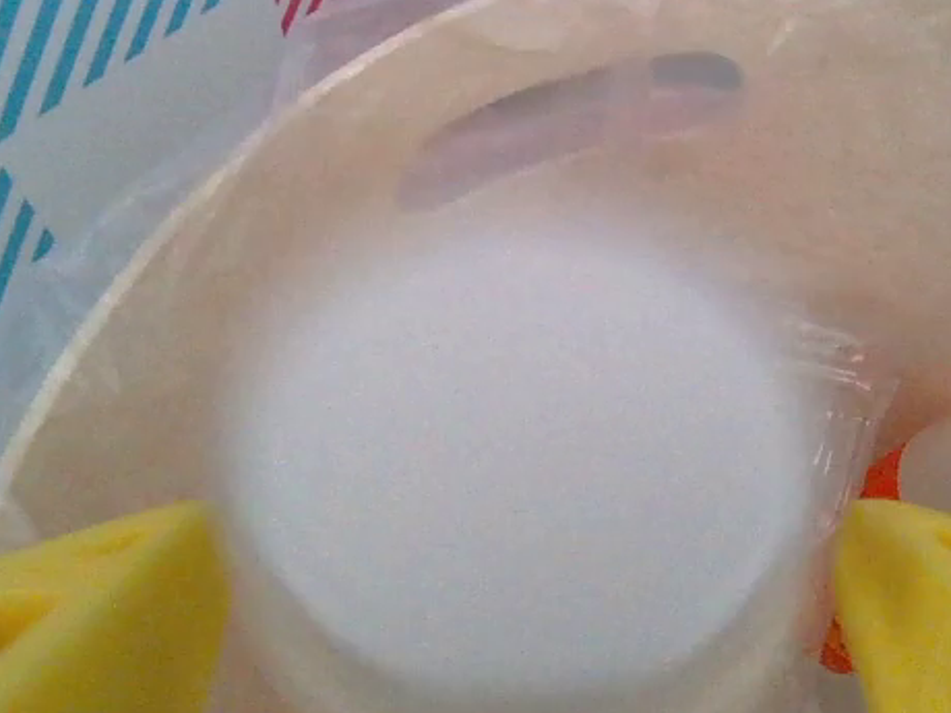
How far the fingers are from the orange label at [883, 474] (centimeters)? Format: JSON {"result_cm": 18.4}
